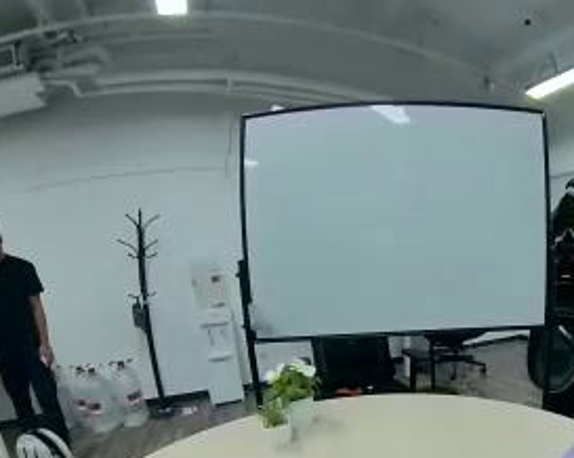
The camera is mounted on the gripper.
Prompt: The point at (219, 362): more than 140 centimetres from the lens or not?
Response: yes

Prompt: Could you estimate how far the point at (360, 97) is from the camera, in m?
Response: 3.055 metres

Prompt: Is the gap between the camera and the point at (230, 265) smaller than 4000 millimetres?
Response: yes

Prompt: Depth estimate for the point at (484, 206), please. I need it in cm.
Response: 104.7 centimetres

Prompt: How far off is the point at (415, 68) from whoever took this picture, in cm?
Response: 351.3 centimetres

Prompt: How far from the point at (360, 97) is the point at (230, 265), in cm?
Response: 194.1 centimetres

